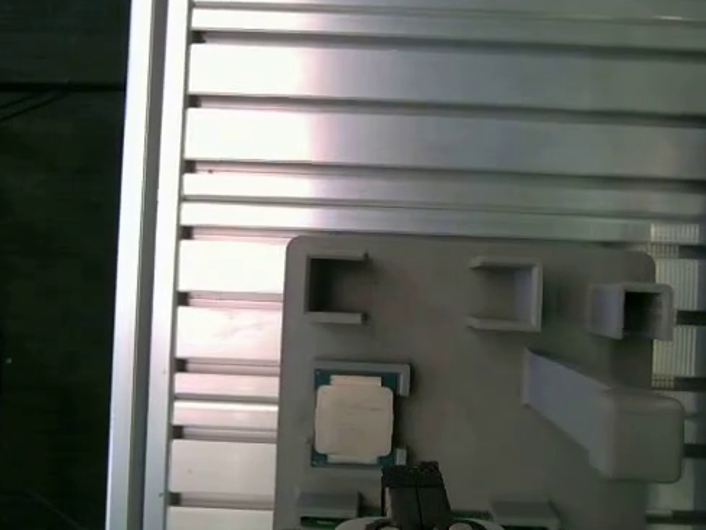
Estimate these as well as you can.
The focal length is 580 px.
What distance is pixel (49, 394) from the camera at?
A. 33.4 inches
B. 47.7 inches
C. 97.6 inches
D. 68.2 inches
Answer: B
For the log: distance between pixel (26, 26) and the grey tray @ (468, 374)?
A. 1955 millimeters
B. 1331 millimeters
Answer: B
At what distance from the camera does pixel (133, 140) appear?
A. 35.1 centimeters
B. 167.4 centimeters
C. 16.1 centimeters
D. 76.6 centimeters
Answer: A
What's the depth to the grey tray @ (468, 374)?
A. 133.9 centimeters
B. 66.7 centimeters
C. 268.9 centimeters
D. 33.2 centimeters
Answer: D
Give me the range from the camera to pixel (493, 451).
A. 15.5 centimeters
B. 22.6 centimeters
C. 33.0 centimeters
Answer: C
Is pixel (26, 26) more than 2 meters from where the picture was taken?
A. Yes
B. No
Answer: B
